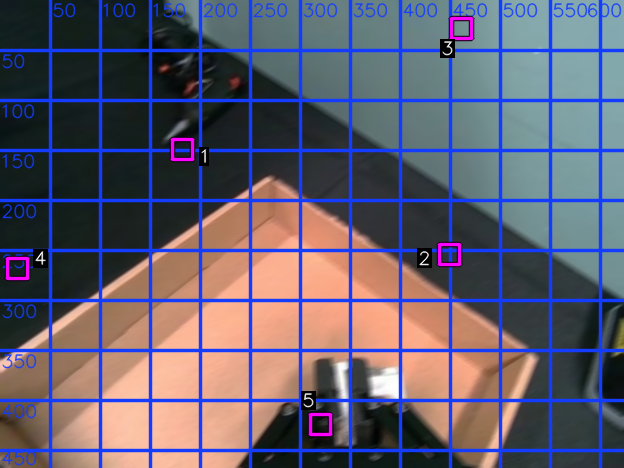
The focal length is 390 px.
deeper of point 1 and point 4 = Point 1
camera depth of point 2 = 12 inches
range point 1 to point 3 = 17 inches
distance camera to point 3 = 21 inches
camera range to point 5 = 5 inches
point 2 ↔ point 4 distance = 12 inches
